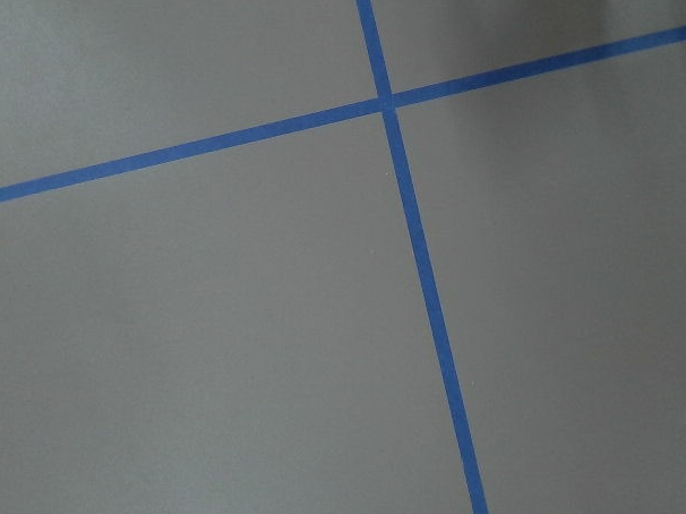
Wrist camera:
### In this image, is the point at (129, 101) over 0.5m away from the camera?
No.

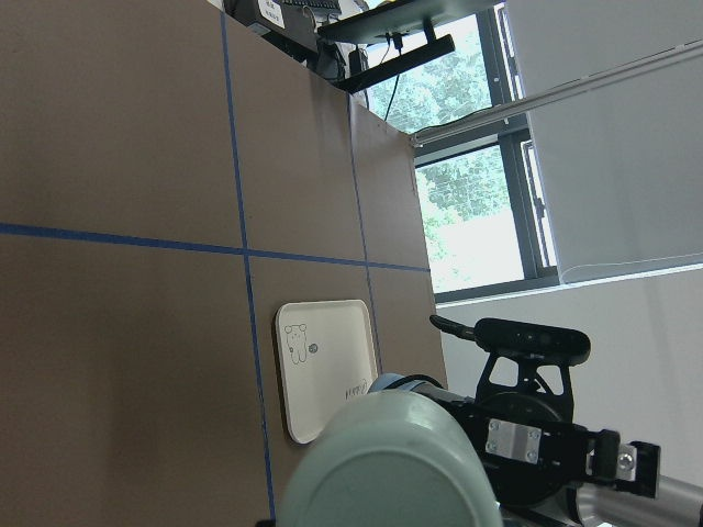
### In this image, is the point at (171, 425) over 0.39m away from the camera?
Yes.

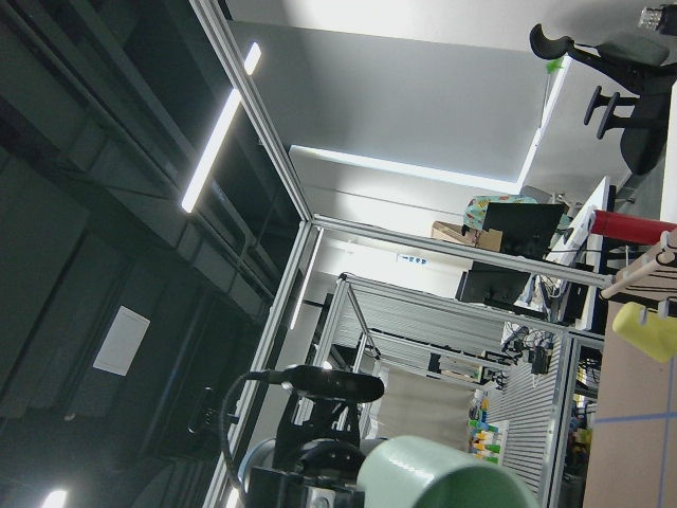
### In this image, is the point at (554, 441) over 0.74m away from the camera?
Yes.

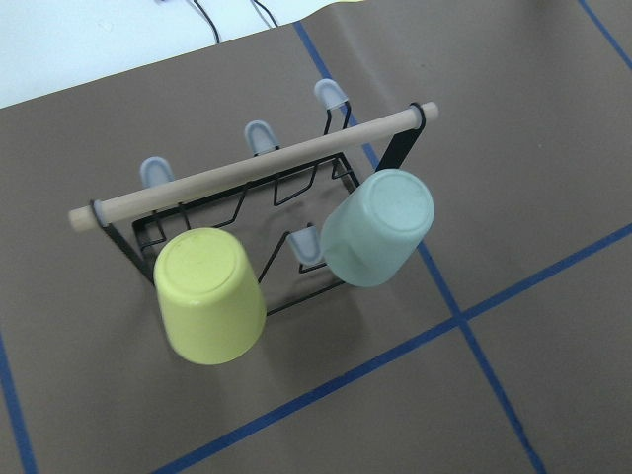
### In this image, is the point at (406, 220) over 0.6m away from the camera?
No.

